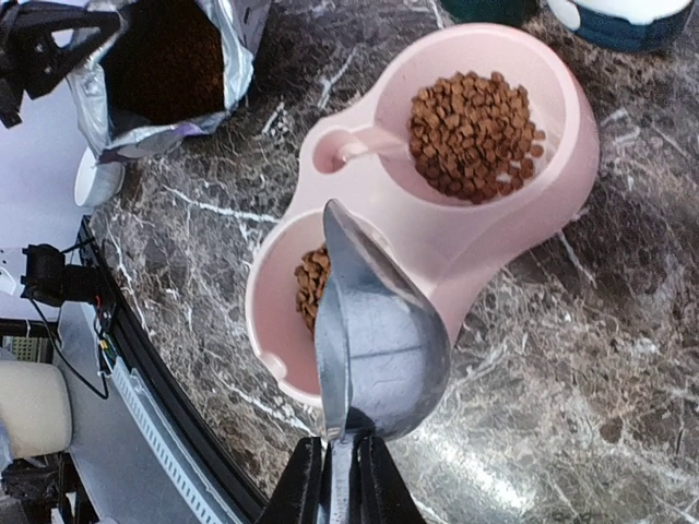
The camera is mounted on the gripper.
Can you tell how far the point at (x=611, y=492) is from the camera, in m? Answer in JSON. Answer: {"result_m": 0.161}
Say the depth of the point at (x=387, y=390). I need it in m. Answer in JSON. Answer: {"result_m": 0.090}
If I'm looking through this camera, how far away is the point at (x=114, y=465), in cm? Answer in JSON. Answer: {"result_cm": 48.9}
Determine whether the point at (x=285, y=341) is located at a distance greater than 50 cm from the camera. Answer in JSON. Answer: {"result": false}
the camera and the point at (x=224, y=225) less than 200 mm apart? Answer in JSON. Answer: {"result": false}
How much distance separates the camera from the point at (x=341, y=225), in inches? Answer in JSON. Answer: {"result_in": 4.8}
